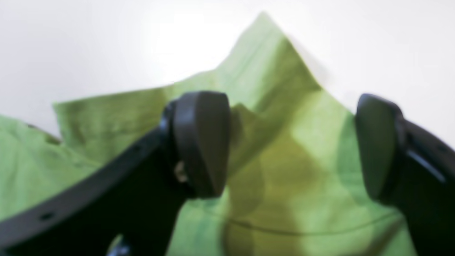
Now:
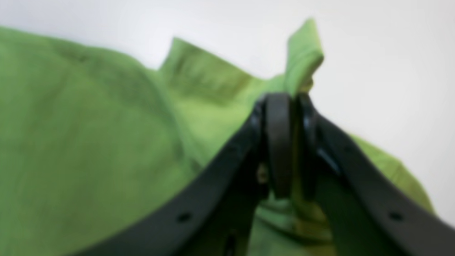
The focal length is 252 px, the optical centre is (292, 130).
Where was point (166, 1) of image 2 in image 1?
[81, 44]
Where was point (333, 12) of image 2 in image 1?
[279, 7]
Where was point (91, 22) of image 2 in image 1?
[15, 90]
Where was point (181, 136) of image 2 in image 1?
hidden
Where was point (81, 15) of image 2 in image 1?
[6, 84]
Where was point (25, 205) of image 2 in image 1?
out of view
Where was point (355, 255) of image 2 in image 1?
on the gripper
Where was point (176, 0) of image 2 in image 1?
[91, 41]
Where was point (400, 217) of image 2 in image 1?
on the gripper
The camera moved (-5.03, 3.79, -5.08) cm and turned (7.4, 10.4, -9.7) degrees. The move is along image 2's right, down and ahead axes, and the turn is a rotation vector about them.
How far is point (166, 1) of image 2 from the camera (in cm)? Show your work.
In image 1: (81, 44)
Lens distortion: small
With the camera's turn undone = (81, 44) rotated by (-7.4, -10.4, 9.7) degrees = (21, 24)
Disparity in x = 21 − 166 = -145 px
Pixels from centre = 21 − 292 = -271 px
Depth = (focal length × move right − pixels from centre × move ahead) ÷ disparity = (252 × (-5.03) − (-271) × (-5.08)) ÷ (-145) = (-1267.56 − 1376.68) ÷ (-145) = -2644.24 ÷ (-145) = 18.2 cm
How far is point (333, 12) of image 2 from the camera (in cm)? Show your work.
In image 1: (279, 7)
Lens distortion: small
With the camera's turn undone = (279, 7) rotated by (-7.4, -10.4, 9.7) degrees = (252, 39)
Disparity in x = 252 − 333 = -81 px
Pixels from centre = 252 − 292 = -40 px
Depth = (focal length × move right − pixels from centre × move ahead) ÷ disparity = (252 × (-5.03) − (-40) × (-5.08)) ÷ (-81) = (-1267.56 − 203.2) ÷ (-81) = -1470.76 ÷ (-81) = 18.2 cm
